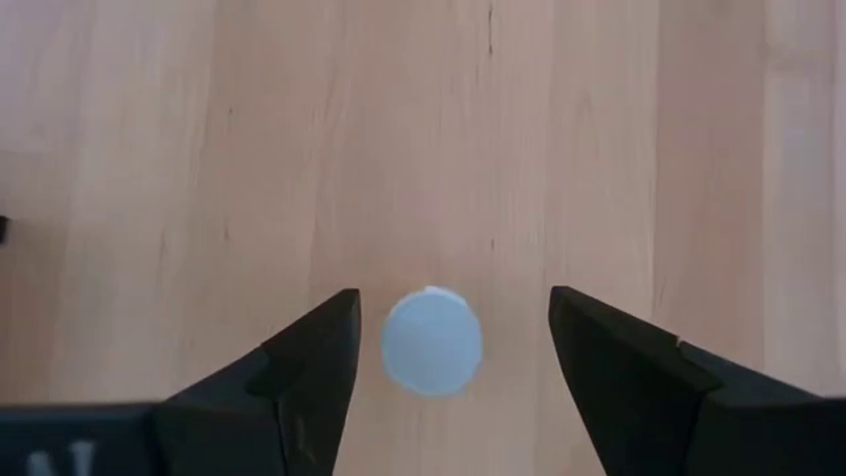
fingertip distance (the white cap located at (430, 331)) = 0.4 inches
